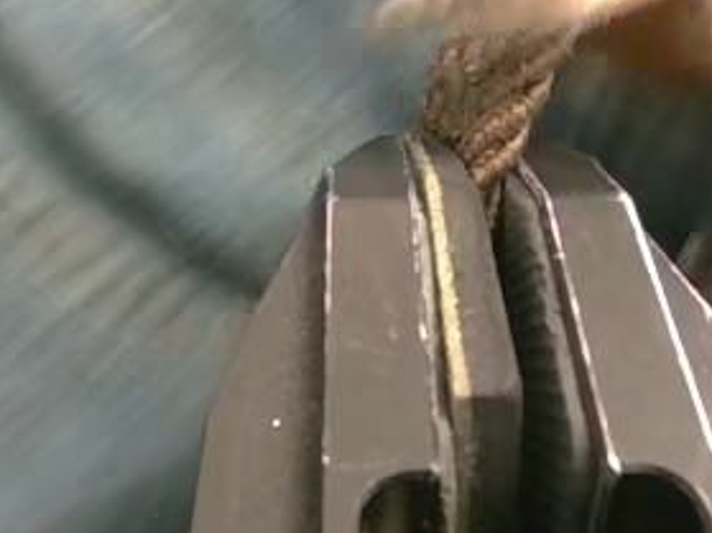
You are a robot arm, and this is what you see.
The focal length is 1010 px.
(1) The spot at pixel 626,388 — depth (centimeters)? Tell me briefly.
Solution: Approximately 6.2 cm.
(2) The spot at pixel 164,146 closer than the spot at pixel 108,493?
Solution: No.
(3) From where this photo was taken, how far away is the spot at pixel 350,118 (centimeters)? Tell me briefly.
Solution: Somewhere near 15.7 cm.
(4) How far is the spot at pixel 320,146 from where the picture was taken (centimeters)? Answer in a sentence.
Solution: It's about 15.3 cm away.
